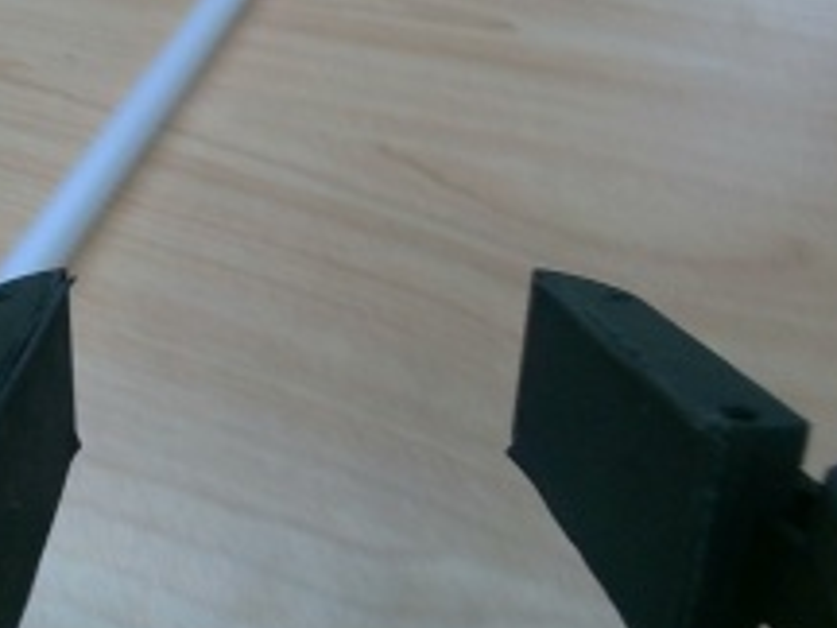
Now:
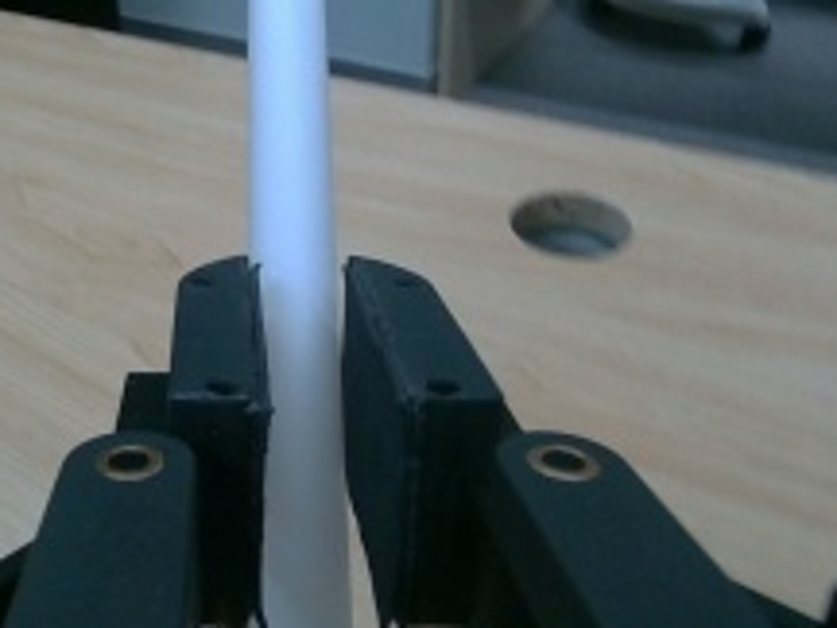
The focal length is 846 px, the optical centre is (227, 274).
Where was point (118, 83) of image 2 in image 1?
out of view
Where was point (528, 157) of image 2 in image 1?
out of view
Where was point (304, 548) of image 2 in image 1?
moved
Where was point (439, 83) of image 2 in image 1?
out of view
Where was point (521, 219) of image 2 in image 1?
out of view
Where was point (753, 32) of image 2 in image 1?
out of view
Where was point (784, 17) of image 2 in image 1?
out of view
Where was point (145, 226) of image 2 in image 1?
out of view
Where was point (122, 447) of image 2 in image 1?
on the gripper
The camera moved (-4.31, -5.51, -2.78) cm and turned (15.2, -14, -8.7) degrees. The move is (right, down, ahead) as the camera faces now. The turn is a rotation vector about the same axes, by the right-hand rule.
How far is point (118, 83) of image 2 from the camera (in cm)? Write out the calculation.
Match in image 1: out of view, so can't triangulate
Depth ≈ 51.6 cm
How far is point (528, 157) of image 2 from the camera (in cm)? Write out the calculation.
Match in image 1: out of view, so can't triangulate
Depth ≈ 40.1 cm
